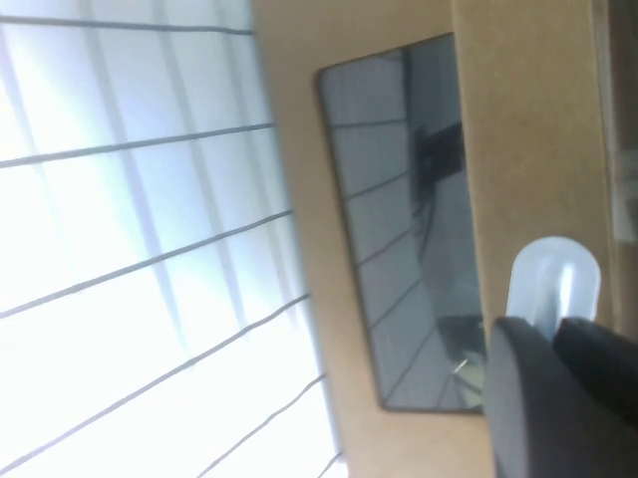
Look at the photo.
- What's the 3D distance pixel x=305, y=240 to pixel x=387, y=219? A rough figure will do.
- ~5 centimeters.
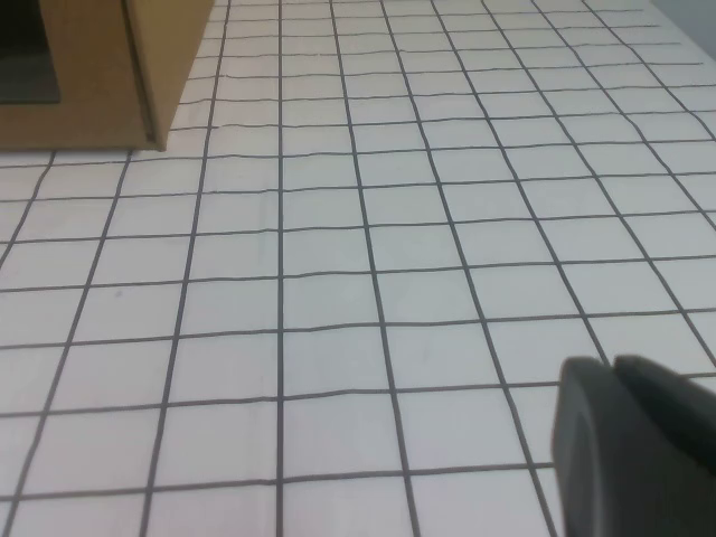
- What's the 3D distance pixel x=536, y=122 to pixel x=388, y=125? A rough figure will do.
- ~10 centimeters.
